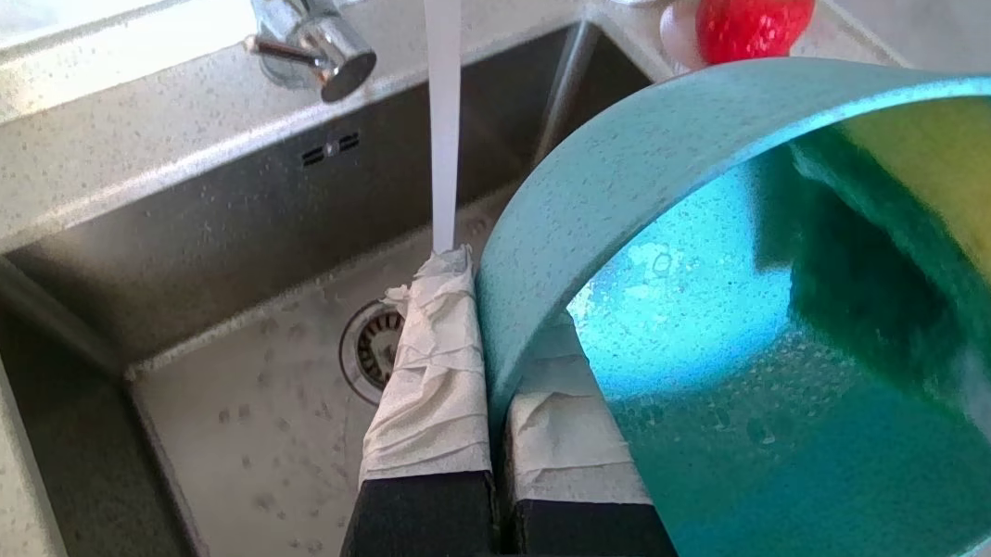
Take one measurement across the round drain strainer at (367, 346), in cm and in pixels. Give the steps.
Physical size ≈ 10.0 cm
Endpoints: (357, 395), (377, 299)
Size in pixels = √((377 − 357)² + (395 − 299)²) = 98 px
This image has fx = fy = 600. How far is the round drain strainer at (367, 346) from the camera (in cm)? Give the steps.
Distance = focal length × physical size / size in pixels = 600 × 10.0 / 98 = 61.2 cm
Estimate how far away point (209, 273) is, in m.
0.513
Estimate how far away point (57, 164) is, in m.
0.405
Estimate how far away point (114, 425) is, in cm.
47.8
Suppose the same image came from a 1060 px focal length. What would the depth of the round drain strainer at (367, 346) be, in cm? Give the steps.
Distance = focal length × physical size / size in pixels = 1060 × 10.0 / 98 = 108.2 cm
